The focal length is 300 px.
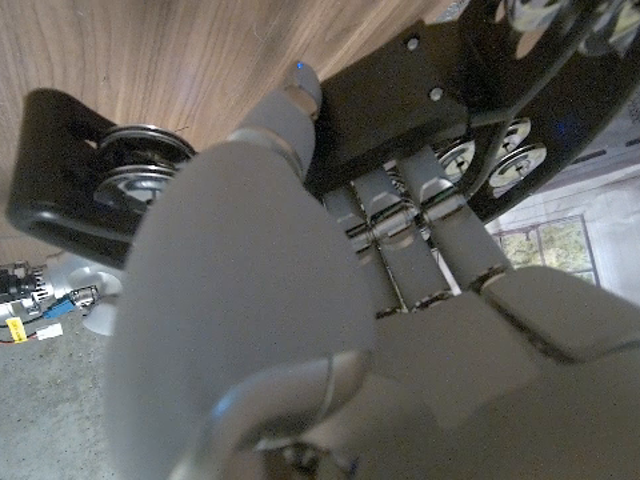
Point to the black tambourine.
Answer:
[459, 80]

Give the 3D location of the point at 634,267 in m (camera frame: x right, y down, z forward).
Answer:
(0.394, 0.031, 0.339)

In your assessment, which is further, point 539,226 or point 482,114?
point 539,226

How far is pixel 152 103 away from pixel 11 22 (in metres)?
0.108

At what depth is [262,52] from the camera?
0.948 ft

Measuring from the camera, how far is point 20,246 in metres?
0.595

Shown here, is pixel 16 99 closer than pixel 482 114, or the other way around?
pixel 482 114

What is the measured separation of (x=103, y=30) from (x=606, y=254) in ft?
1.859

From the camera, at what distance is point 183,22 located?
0.242 metres

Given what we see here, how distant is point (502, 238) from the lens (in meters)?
0.450

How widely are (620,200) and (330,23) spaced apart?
39.7 cm

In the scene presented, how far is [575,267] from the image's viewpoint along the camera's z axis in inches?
14.93

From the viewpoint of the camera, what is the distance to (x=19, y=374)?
0.692 metres

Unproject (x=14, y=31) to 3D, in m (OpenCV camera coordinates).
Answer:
(-0.206, -0.130, 0.223)

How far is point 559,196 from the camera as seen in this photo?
39.1 centimetres

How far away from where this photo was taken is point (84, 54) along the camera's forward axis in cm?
25.1

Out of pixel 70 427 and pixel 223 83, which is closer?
pixel 223 83
